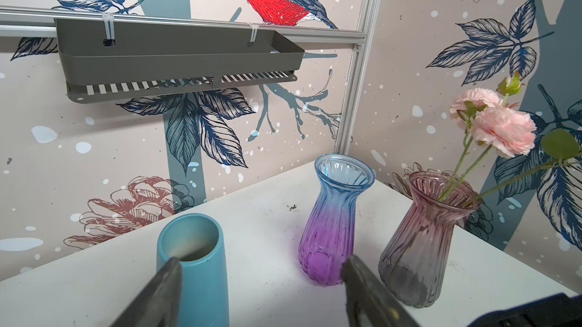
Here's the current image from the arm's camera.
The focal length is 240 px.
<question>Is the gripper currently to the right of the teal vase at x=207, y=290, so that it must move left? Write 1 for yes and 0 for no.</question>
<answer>1</answer>
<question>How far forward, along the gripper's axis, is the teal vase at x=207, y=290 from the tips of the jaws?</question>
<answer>Roughly 3.9 inches.</answer>
